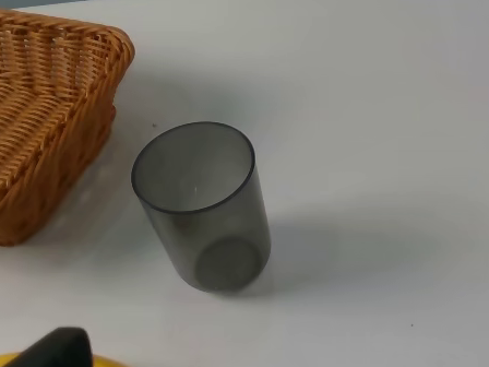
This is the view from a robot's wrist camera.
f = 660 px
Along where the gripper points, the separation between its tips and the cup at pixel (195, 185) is 27.1cm.
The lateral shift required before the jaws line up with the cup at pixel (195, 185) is 7.6cm left.
